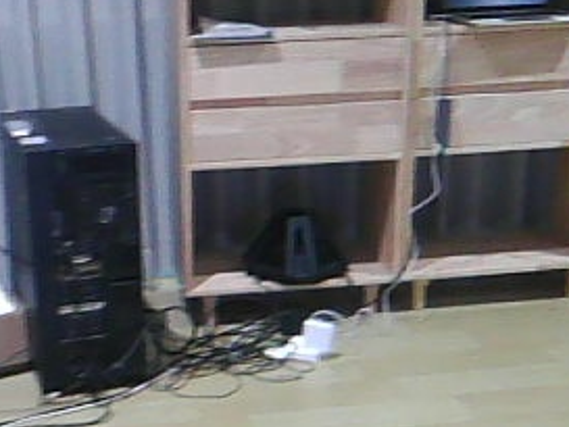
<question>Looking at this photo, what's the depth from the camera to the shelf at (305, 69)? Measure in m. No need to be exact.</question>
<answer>2.6 m</answer>
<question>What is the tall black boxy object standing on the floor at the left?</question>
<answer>It looks like a desktop computer tower.</answer>
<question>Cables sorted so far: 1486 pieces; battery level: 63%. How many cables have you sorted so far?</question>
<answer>I have sorted 1486 cables so far.</answer>
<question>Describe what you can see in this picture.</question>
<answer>A black computer tower stands on a light wood-look floor beside a wooden shelving unit holding a dark object, with a tangle of cables and a small white device on the floor in front.</answer>
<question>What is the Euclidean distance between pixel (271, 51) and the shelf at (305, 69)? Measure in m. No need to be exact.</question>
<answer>0.1 m</answer>
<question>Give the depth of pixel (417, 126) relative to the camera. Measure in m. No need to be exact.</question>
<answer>2.7 m</answer>
